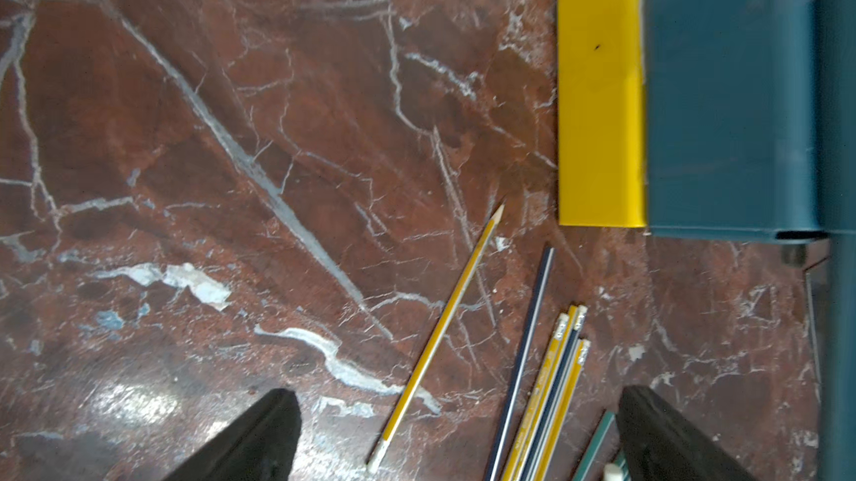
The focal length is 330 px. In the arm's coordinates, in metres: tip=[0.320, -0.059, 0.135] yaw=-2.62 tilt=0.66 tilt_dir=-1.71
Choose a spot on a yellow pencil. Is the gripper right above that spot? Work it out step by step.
Yellow pencil: at (378, 453)
Going straight down, the gripper lands at: (371, 310)
Error right in the picture ≈ 0.006 m
Error up in the picture ≈ -0.083 m
Picture right, in the arm's axes = (cos(yaw), sin(yaw)) = (cos(-2.62), sin(-2.62)) = (-0.867, -0.498)
Picture up, in the arm's axes = (-sin(yaw), cos(yaw)) = (0.498, -0.867)
Move = error right × picture right + error up × picture up = 0.006 × (-0.867, -0.498) + (-0.083) × (0.498, -0.867) = (-0.047, 0.069) m
New position = tip + move = (0.320, -0.059) + (-0.047, 0.069) = (0.273, 0.010) m
Length of the move = √((-0.047)² + 0.069²) = 0.083 m
Lined up (within 0.02 m)? 0.083 ≥ 0.02, so no
